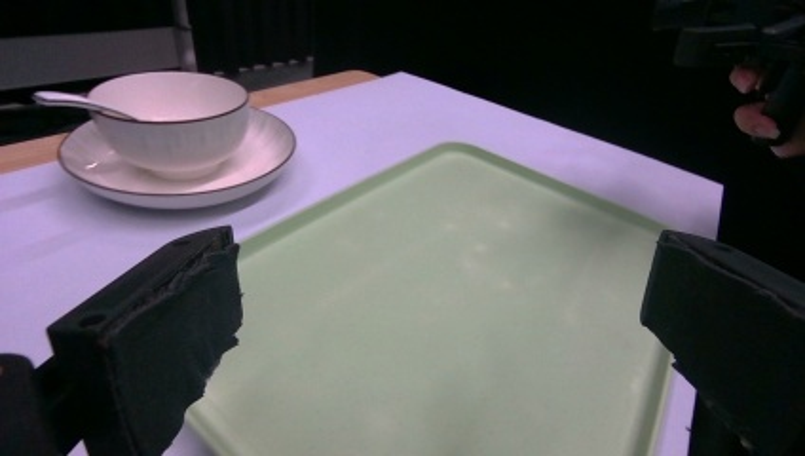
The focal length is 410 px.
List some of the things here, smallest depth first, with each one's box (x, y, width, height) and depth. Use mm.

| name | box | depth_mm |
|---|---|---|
| spoon | [32, 91, 107, 29] | 258 |
| light green tray | [188, 144, 482, 312] | 284 |
| white bowl | [87, 72, 162, 107] | 291 |
| white saucer | [59, 108, 237, 101] | 396 |

